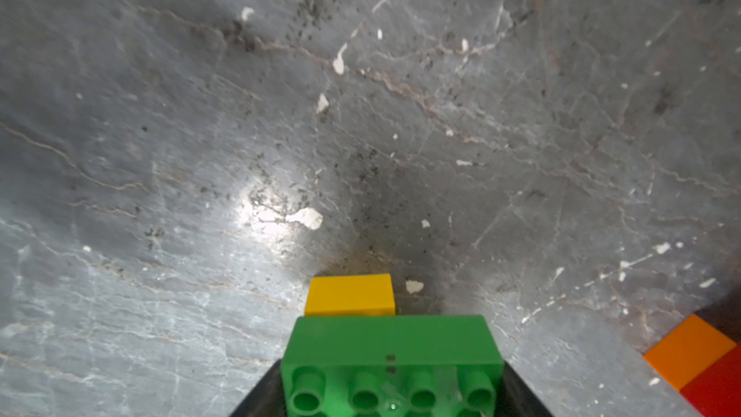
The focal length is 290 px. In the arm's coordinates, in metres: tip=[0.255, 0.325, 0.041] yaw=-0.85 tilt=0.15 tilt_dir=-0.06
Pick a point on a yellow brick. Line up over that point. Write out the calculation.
Yellow brick: at (350, 294)
Where the gripper would land: (397, 374)
Gap right in the image ≈ -0.016 m
Gap up in the image ≈ 0.013 m
Image right, in the arm's axes = (cos(yaw), sin(yaw)) = (cos(-0.85), sin(-0.85)) = (0.660, -0.751)
Image up, in the arm's axes = (-sin(yaw), cos(yaw)) = (0.751, 0.660)
Move = gap right × image right + gap up × image up = -0.016 × (0.660, -0.751) + 0.013 × (0.751, 0.660) = (-0.001, 0.021) m
New position = tip + move = (0.255, 0.325) + (-0.001, 0.021) = (0.254, 0.346) m
Distance to move = √((-0.001)² + 0.021²) = 0.021 m
Lined up before moving (within 0.02 m)? 0.021 ≥ 0.02, so no
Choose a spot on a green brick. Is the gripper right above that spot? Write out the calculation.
Green brick: at (390, 339)
Where the gripper would land: (397, 374)
Gap right in the image ≈ -0.003 m
Gap up in the image ≈ 0.008 m
Image right, in the arm's axes = (cos(yaw), sin(yaw)) = (cos(-0.85), sin(-0.85)) = (0.660, -0.751)
Image up, in the arm's axes = (-sin(yaw), cos(yaw)) = (0.751, 0.660)
Move = gap right × image right + gap up × image up = -0.003 × (0.660, -0.751) + 0.008 × (0.751, 0.660) = (0.004, 0.008) m
New position = tip + move = (0.255, 0.325) + (0.004, 0.008) = (0.259, 0.333) m
Distance to move = √(0.004² + 0.008²) = 0.009 m
Lined up (within 0.02 m)? 0.009 < 0.02, so yes
